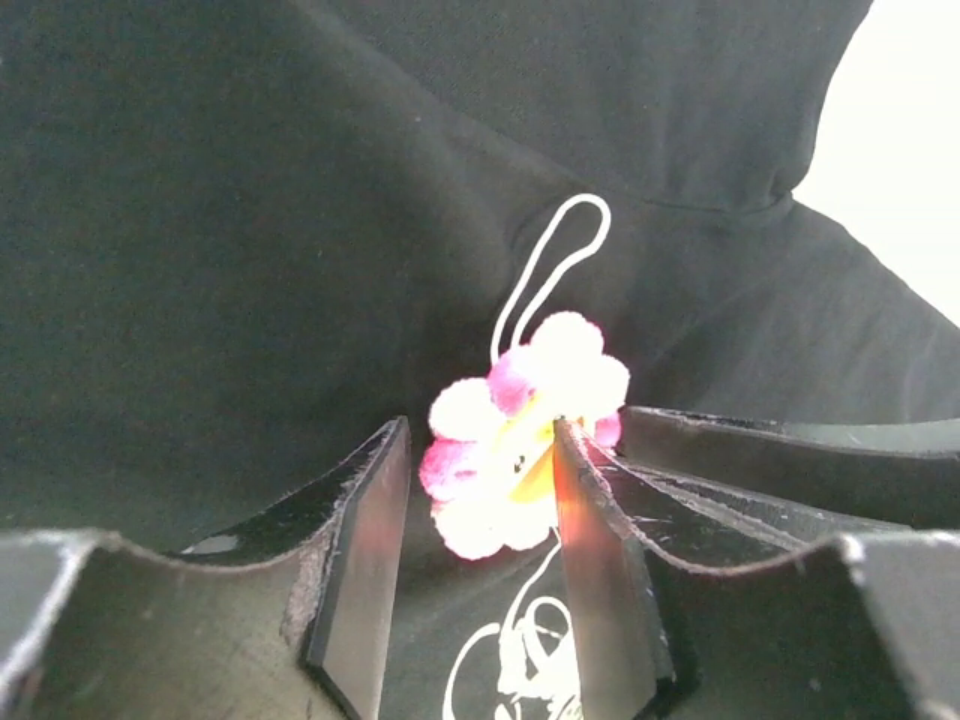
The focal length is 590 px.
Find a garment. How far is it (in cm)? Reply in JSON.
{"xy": [275, 209], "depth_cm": 10.8}
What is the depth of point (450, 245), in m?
0.14
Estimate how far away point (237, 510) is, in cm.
11.9
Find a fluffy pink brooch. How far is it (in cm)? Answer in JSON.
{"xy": [488, 464], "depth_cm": 14.3}
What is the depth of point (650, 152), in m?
0.17
